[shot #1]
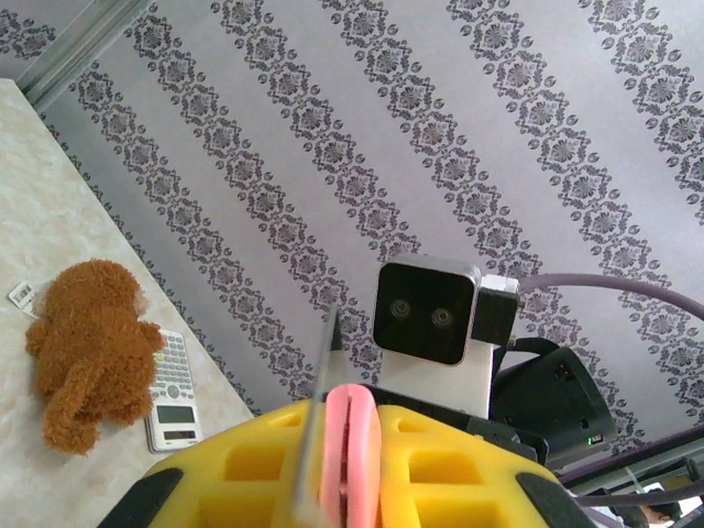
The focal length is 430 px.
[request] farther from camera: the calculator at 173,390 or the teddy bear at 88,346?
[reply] calculator
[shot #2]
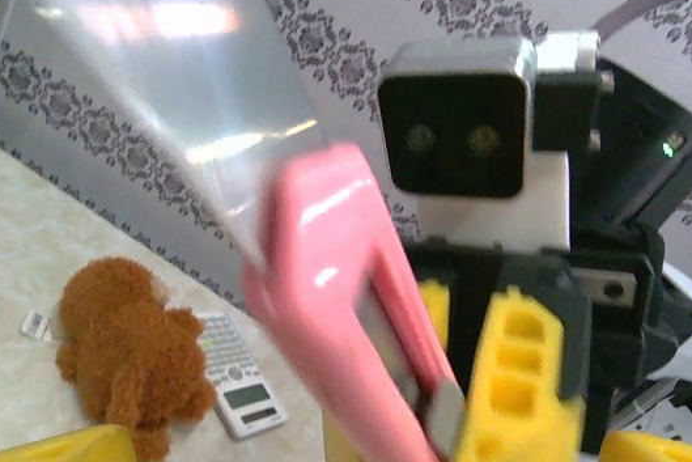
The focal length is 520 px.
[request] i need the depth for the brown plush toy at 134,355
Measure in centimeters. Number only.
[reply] 45.2
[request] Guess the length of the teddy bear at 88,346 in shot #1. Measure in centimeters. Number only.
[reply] 18.2
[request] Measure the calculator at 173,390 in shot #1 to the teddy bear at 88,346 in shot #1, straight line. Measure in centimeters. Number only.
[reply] 16.8
